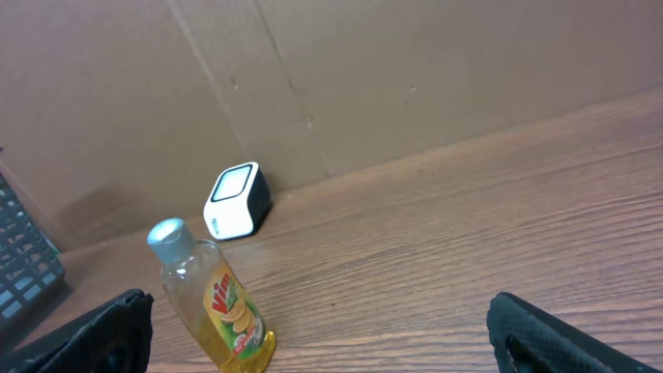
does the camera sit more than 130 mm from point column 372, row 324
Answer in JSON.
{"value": true}
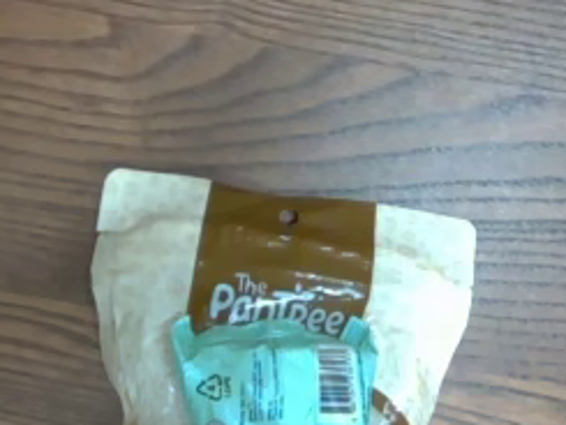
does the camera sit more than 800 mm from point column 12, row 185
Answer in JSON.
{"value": false}
